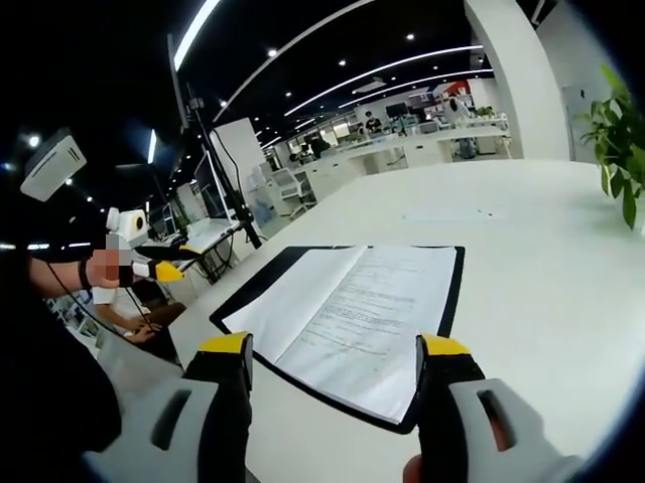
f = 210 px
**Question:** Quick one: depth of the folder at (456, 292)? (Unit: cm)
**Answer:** Approx. 26.2 centimetres.

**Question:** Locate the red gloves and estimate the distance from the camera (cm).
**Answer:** I can't find the red gloves in this picture.

